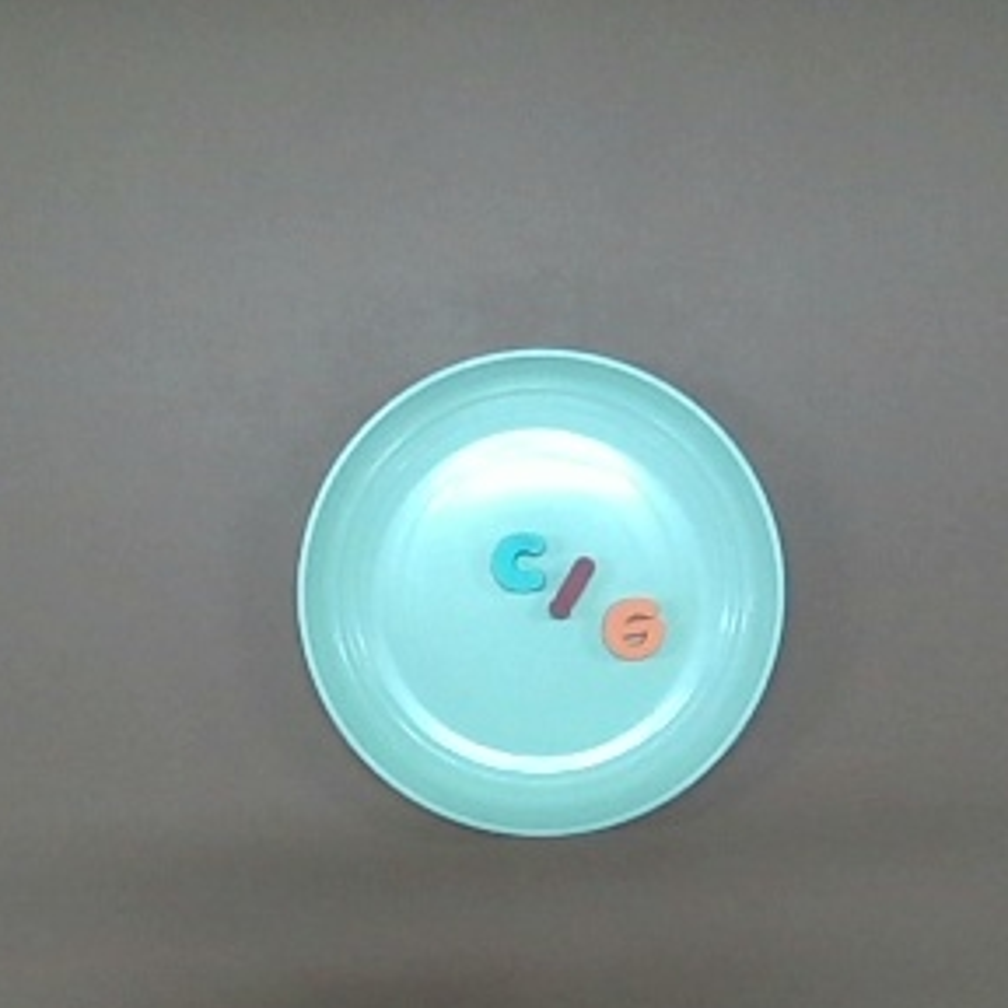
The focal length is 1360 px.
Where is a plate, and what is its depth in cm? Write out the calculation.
Location: (540, 579)
Edges: (299, 593), (782, 593)
Apparent size = 782 - 299 = 483 px
True size ≈ 19.5 cm
Depth = focal length × true size / apparent size = 1360 × 19.5 / 483 = 54.9 cm
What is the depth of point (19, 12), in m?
0.56
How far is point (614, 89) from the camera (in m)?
0.56
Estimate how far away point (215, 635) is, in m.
0.58
